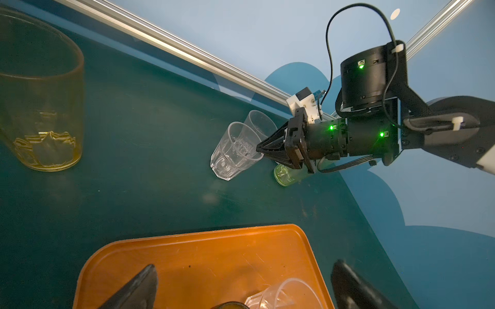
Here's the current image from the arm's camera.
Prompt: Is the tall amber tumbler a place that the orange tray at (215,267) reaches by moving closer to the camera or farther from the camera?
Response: closer

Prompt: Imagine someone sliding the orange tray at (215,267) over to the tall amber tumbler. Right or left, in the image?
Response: left

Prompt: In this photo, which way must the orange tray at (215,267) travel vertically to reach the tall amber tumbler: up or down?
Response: up

